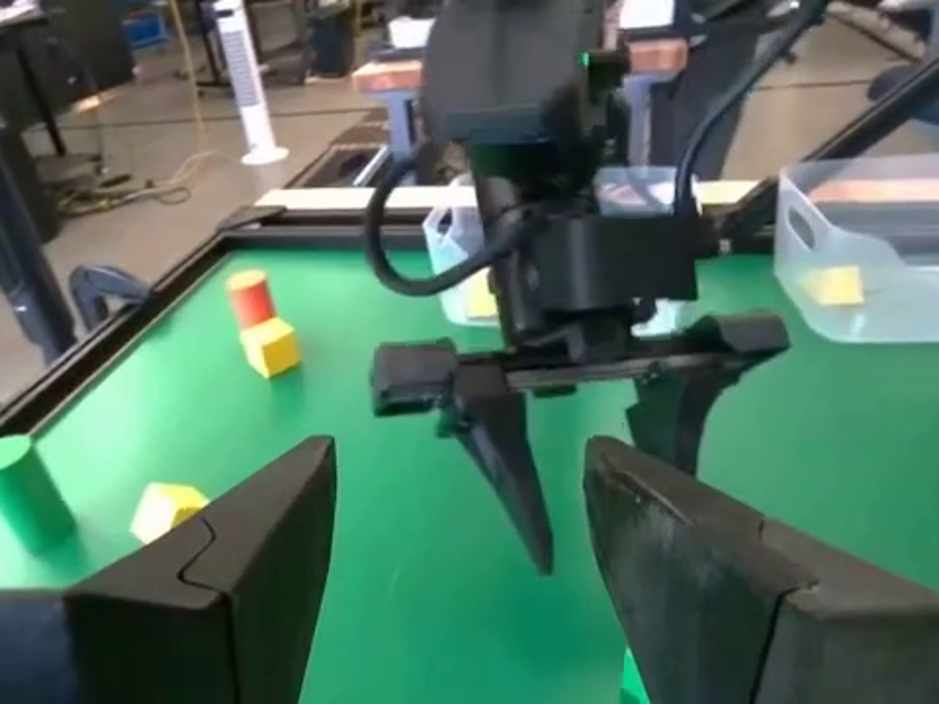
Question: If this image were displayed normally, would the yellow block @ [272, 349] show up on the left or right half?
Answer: left

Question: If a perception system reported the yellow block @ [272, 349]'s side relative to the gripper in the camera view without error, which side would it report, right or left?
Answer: left

